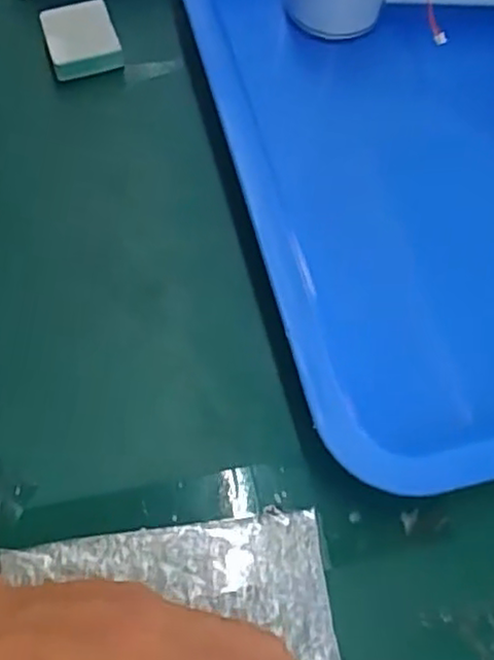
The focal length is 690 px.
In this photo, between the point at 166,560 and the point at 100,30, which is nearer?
the point at 166,560

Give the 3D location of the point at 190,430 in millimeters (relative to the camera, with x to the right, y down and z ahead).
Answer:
(-24, 42, 291)

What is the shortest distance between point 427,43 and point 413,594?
11.76 inches

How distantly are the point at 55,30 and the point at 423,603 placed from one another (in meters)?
0.33

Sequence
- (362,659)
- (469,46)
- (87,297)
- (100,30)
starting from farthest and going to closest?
(469,46)
(100,30)
(87,297)
(362,659)

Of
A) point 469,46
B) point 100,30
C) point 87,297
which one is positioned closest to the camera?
point 87,297

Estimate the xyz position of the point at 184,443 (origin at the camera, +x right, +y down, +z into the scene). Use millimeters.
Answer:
(-26, 47, 289)

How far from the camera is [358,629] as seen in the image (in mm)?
267

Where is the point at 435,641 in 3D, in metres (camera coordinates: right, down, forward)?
(0.069, 0.114, 0.266)

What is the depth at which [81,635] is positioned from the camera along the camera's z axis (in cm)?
20.0

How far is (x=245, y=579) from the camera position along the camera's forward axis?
0.884 ft

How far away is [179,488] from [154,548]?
0.02 m

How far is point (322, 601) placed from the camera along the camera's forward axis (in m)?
0.27

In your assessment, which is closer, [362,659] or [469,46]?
[362,659]

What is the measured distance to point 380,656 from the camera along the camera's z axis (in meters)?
0.27

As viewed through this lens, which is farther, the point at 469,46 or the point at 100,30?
the point at 469,46

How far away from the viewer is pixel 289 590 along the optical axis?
0.878ft

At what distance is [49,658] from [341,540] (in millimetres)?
126

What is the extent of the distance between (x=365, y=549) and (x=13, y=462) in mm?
144

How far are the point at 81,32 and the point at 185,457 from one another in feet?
0.77

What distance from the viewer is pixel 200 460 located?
0.29 m

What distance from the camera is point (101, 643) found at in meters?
0.20

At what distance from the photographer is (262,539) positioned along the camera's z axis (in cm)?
27.5
